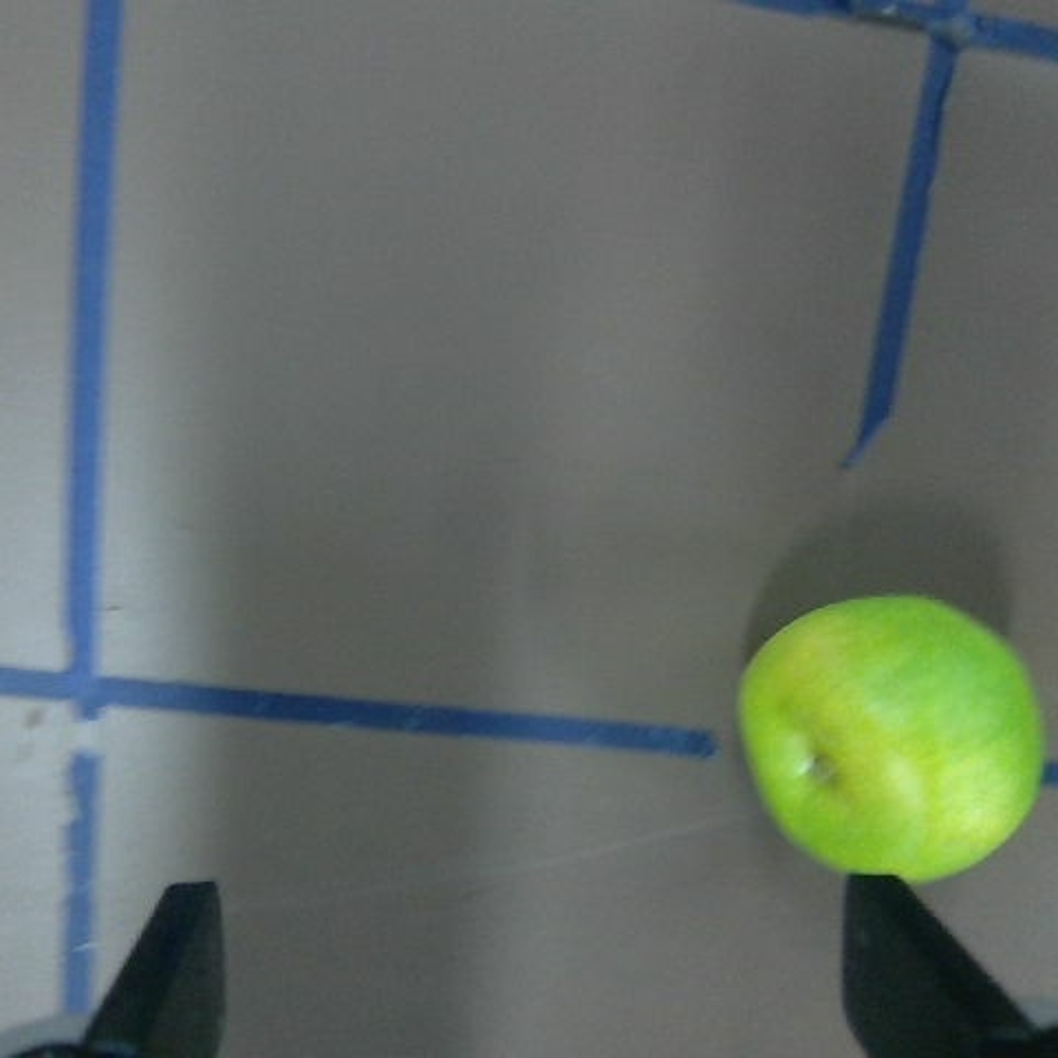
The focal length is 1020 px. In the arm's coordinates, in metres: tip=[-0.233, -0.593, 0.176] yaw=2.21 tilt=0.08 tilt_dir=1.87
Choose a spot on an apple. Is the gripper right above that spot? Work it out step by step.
Apple: pixel (891, 737)
Spot straight below the gripper: (448, 638)
Error right in the image: about 0.121 m
Error up in the image: about -0.020 m
Image right, in the arm's axes = (cos(yaw), sin(yaw)) = (cos(2.21), sin(2.21)) = (-0.597, 0.803)
Image up, in the arm's axes = (-sin(yaw), cos(yaw)) = (-0.803, -0.597)
Move = error right * image right + error up * image up = 0.121 * (-0.597, 0.803) + (-0.020) * (-0.803, -0.597) = (-0.056, 0.109) m
Goal = tip + move = (-0.233, -0.593) + (-0.056, 0.109) = (-0.289, -0.484) m
Length of the move = sqrt((-0.056)^2 + 0.109^2) = 0.123 m
Lined up (within 0.02 m)? 0.123 >= 0.02, so no
